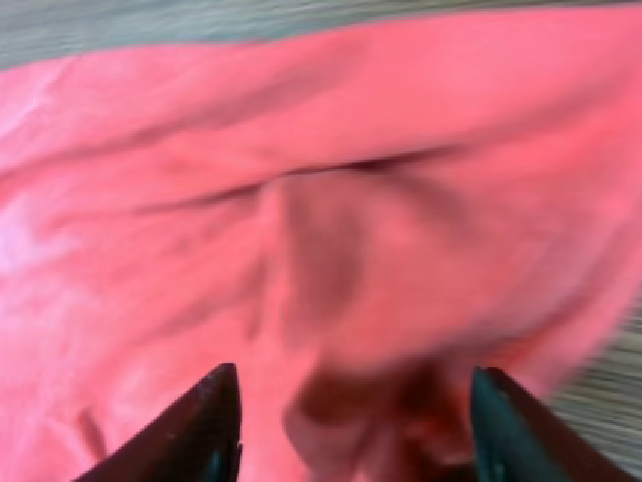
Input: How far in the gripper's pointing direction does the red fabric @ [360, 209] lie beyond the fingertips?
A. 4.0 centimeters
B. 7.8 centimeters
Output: A. 4.0 centimeters
